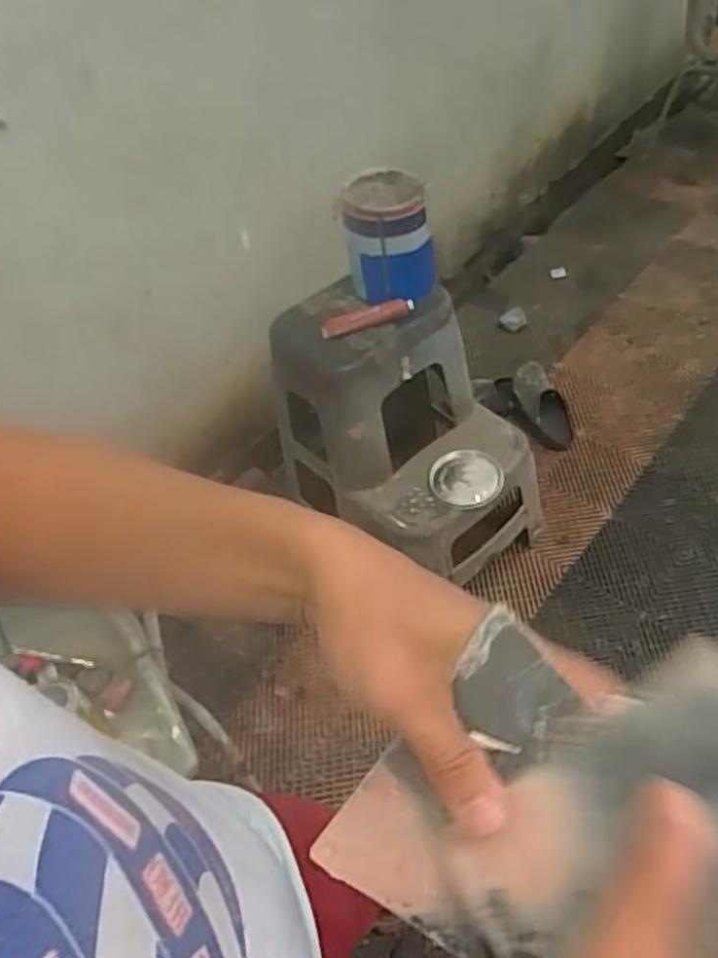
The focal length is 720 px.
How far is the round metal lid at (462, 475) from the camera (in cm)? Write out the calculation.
Edges: (427, 480), (505, 480)
Real span ~ 16.1 cm
Apparent span = 505 - 427 = 78 px
Distance from the camera = focal length * real span / apparent span = 720 * 16.1 / 78 = 148.6 cm
